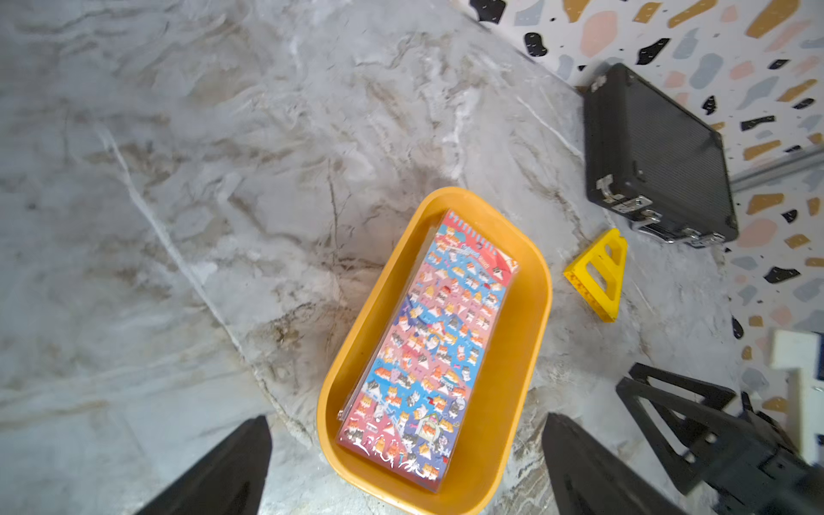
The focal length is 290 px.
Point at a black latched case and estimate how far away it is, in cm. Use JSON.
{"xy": [656, 167], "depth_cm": 42.1}
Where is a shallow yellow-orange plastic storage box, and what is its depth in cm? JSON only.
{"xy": [468, 489], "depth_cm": 23.5}
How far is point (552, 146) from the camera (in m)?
0.43
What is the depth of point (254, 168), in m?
0.26
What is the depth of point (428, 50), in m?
0.37
